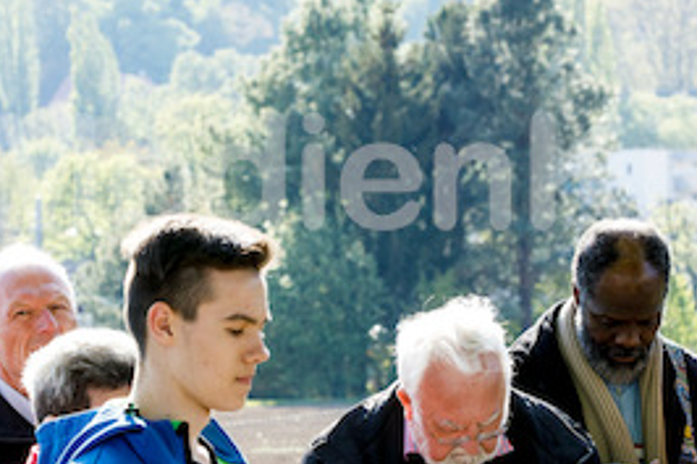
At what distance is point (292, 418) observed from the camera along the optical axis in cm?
6003

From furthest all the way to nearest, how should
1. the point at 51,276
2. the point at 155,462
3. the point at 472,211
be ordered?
the point at 472,211
the point at 51,276
the point at 155,462

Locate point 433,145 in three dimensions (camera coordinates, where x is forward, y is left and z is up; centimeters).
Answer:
(7494, -300, 304)

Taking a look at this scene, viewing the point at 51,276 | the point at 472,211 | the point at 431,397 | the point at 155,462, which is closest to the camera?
the point at 155,462

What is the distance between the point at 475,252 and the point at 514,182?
2916 millimetres

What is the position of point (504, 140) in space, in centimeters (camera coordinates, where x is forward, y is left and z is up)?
(7606, -557, 328)

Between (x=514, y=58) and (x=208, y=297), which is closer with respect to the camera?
(x=208, y=297)

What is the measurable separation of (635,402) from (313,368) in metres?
64.5

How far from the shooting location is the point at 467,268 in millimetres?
73613

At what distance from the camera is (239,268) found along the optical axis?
133 inches

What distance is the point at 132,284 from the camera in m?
3.39

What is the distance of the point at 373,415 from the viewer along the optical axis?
180 inches

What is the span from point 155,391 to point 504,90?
74308 mm

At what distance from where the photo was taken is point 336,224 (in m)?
71.3

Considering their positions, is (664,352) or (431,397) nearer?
(431,397)

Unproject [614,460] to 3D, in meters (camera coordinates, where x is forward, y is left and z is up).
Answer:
(5.74, -0.71, -0.61)

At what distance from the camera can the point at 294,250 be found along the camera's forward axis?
70227mm

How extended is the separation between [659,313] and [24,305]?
1.67 metres

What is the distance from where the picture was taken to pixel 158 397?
3.33 m

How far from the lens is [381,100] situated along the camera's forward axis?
248ft

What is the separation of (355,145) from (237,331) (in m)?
70.4

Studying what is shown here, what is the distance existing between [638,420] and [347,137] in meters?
68.8

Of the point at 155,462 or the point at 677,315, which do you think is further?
the point at 677,315
